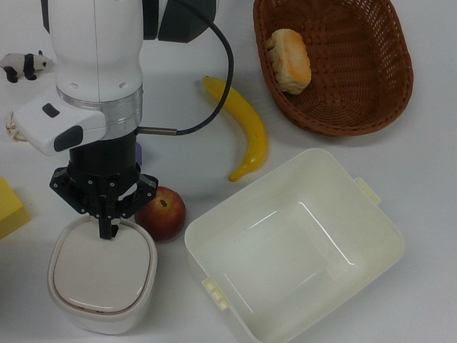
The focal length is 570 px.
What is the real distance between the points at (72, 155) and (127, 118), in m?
0.09
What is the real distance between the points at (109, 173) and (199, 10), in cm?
19.3
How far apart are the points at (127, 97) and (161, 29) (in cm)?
9.4
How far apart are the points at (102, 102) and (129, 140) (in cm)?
6.9
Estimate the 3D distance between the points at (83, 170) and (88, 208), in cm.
8.8
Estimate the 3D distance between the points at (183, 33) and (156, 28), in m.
0.03
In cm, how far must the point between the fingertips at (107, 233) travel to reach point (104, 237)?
1.1
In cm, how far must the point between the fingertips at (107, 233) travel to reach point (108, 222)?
3.4
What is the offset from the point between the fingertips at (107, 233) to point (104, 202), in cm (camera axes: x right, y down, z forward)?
-0.1, -4.0, -2.6
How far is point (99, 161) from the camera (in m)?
0.60
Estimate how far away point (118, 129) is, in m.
0.57
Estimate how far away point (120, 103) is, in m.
0.55
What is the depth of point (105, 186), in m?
0.66
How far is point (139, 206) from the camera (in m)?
0.67
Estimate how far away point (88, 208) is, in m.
0.69
